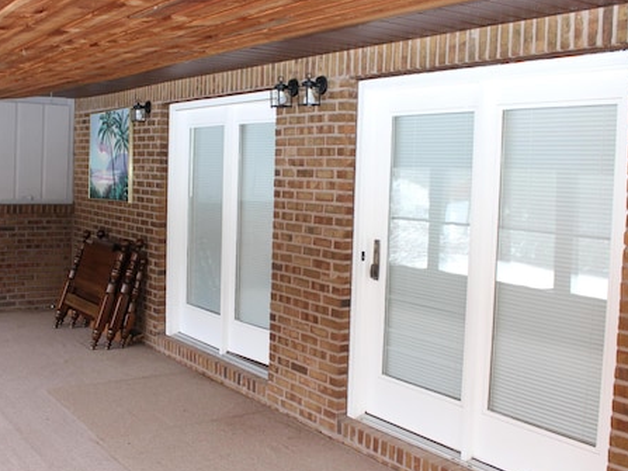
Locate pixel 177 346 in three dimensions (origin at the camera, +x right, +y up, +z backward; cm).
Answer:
(-118, -96, -681)

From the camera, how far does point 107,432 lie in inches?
194

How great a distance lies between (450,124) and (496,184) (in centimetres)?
49

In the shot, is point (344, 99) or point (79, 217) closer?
point (344, 99)

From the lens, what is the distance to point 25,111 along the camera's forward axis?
29.2 ft

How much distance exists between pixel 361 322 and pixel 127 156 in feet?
12.4

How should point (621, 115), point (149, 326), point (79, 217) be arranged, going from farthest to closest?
1. point (79, 217)
2. point (149, 326)
3. point (621, 115)

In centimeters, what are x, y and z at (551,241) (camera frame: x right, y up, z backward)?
(116, -3, -389)

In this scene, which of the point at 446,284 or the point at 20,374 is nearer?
the point at 446,284

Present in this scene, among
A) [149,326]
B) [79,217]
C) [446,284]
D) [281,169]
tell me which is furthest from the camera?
[79,217]

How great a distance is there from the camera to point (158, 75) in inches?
238

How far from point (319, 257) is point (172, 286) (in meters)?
2.53

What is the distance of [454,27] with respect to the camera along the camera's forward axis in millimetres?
3899

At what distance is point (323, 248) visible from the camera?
198 inches

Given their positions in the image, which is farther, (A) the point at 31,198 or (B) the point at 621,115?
(A) the point at 31,198

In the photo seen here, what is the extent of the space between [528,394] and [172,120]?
4.31 meters

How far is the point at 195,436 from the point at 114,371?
1.72 metres

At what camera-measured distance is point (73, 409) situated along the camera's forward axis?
5342mm

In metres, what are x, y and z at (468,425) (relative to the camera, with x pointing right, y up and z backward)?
(0.82, -1.01, -4.23)

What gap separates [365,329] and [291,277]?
0.69 m

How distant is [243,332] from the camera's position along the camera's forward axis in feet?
20.4

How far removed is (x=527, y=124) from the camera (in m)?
3.98

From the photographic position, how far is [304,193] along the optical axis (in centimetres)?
522
